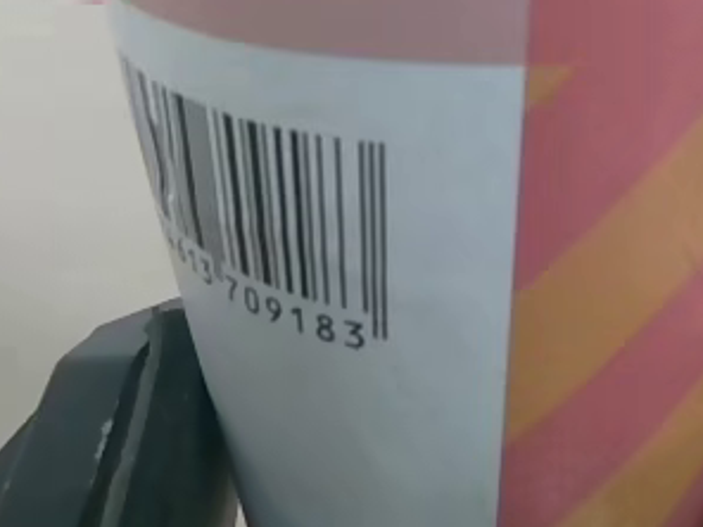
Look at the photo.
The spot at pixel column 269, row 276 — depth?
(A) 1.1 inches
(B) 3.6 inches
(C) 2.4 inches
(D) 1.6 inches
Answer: (C)
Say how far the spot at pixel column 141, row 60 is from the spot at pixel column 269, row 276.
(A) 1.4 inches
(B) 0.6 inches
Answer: (B)
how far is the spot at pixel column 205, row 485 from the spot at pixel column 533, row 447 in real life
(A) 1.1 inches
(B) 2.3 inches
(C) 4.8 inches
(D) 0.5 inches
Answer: (A)
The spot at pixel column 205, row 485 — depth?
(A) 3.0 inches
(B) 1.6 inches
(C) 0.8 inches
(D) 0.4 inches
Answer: (A)
